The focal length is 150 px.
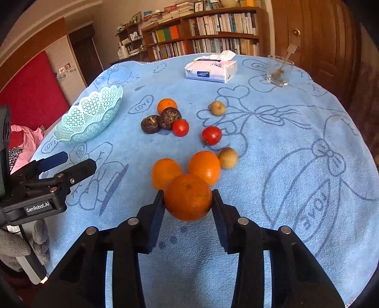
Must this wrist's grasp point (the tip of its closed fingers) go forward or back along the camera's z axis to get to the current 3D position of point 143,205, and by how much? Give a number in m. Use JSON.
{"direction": "forward", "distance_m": 0.034}

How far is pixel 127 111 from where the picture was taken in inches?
12.76

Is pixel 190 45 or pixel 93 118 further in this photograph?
pixel 190 45

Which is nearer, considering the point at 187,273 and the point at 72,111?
the point at 187,273

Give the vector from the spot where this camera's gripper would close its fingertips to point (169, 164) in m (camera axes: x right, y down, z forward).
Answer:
(-0.022, -0.027, 0.033)

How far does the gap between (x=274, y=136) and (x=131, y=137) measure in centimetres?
24.8

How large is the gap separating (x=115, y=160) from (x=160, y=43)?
2.00 meters

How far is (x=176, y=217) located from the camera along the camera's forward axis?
107 mm

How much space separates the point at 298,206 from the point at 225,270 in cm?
10.7

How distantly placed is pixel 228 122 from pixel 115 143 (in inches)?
8.29

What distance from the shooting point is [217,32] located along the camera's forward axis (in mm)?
963

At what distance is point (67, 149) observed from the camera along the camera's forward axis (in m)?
0.28

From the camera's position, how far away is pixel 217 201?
102mm

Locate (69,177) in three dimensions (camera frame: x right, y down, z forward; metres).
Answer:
(-0.113, 0.020, 0.103)

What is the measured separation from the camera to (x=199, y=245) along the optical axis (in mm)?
123

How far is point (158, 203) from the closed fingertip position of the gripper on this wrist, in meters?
0.04

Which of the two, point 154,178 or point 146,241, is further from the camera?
point 154,178

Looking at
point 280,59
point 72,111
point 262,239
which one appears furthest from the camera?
point 72,111

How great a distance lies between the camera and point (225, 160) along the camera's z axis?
0.17 metres

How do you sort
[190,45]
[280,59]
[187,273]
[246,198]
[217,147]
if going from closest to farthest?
1. [187,273]
2. [246,198]
3. [217,147]
4. [280,59]
5. [190,45]

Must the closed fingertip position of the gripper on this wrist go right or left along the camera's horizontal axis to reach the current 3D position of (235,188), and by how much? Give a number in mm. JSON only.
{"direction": "right", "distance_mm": 54}

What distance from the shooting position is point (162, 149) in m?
0.22

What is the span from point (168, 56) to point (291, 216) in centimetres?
206.7

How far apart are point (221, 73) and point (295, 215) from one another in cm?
33.4

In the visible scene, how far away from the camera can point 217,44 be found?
3.523 feet

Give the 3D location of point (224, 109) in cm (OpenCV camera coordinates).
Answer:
(6.3, -8.0, 24.0)

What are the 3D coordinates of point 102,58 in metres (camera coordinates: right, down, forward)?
(-3.059, -3.472, 3.637)
